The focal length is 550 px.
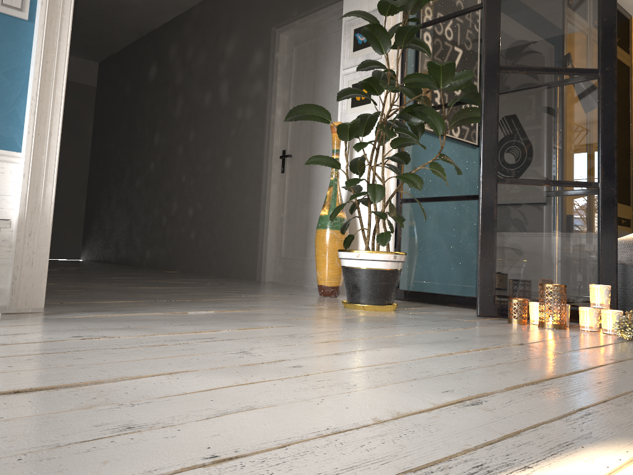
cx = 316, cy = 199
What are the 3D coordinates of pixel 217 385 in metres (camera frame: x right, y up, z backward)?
(-0.19, -0.36, -1.07)

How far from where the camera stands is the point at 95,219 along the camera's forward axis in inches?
306

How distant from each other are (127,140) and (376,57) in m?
4.63

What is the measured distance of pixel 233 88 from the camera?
17.7 feet

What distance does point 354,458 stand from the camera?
2.37 ft

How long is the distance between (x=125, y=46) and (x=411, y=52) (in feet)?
17.4

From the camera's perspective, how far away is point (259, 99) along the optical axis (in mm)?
5046

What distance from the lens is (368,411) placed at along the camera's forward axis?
37.0 inches

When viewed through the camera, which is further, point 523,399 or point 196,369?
point 196,369

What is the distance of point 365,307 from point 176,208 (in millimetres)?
3801

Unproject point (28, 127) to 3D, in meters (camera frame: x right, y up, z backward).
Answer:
(-1.11, 0.28, -2.11)

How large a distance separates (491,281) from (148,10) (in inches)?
213

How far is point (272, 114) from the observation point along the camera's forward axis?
195 inches

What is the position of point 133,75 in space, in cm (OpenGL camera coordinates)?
(-243, 166, -729)

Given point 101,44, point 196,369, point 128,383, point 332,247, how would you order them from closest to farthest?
point 128,383 < point 196,369 < point 332,247 < point 101,44

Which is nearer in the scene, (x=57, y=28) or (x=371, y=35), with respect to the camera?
(x=57, y=28)

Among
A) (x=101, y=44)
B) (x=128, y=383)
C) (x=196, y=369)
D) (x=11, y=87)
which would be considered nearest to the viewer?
(x=128, y=383)

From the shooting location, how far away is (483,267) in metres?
2.58

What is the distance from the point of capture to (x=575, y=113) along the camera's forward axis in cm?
264

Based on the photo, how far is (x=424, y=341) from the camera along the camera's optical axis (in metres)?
1.78

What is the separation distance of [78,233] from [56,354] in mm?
7380

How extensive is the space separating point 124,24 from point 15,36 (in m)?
5.11

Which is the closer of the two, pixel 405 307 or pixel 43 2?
pixel 43 2
